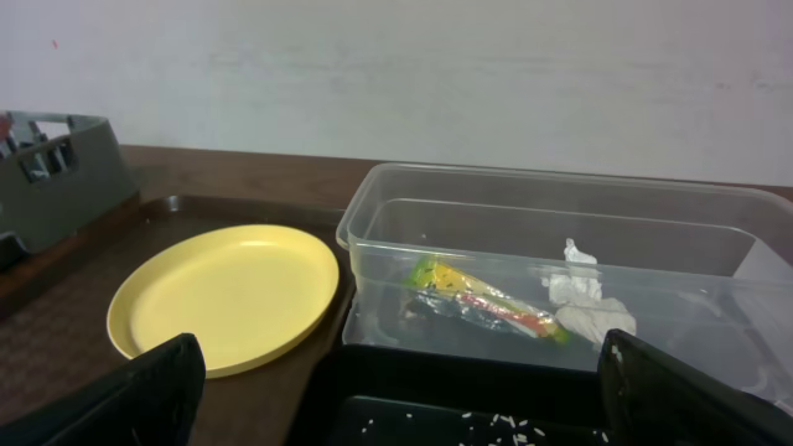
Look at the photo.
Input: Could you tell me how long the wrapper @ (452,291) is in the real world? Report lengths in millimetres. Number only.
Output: 104
